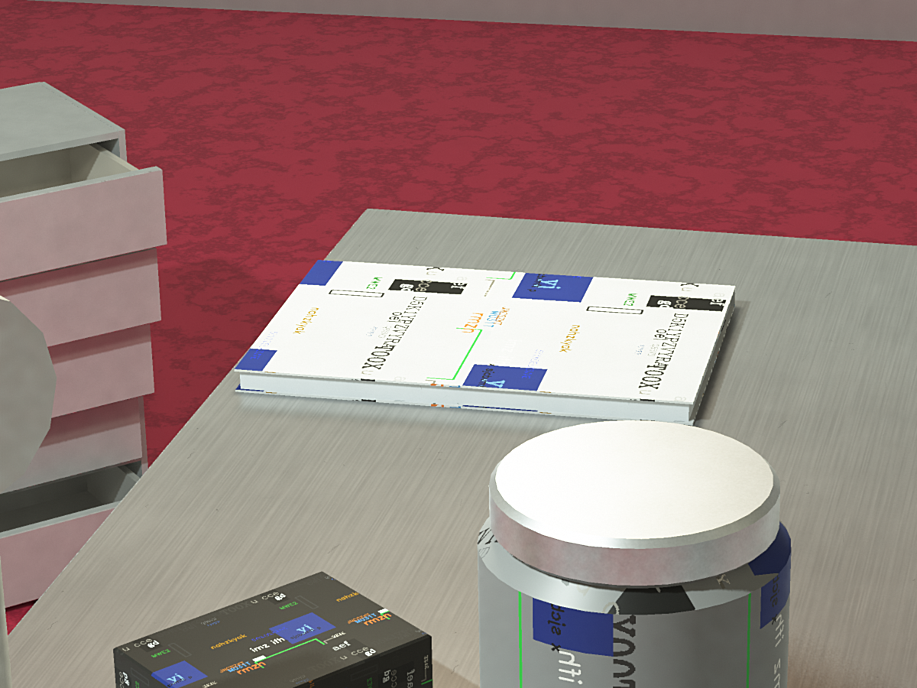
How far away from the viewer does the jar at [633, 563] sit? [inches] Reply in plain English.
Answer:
Looking through the camera, the jar at [633, 563] is about 28.7 in away.
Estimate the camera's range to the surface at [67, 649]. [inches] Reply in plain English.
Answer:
The camera is separated from the surface at [67, 649] by 38.9 in.
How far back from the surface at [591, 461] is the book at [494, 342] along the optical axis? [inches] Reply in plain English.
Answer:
Relative to the surface at [591, 461], the book at [494, 342] is further back by 17.5 in.
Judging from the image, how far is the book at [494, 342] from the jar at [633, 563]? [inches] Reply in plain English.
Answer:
From the book at [494, 342] to the jar at [633, 563] it is 19.5 in.
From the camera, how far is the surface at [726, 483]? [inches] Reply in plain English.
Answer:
Relative to the camera, the surface at [726, 483] sits at a depth of 29.9 in.
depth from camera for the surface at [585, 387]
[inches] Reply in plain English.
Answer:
The camera is separated from the surface at [585, 387] by 46.1 in.
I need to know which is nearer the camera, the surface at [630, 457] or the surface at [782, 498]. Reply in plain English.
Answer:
Looking at the surface at [630, 457] and the surface at [782, 498], what sits nearer the lens is the surface at [630, 457].
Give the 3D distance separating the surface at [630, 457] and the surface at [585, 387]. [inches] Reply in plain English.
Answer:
The surface at [630, 457] and the surface at [585, 387] are 15.5 in apart.
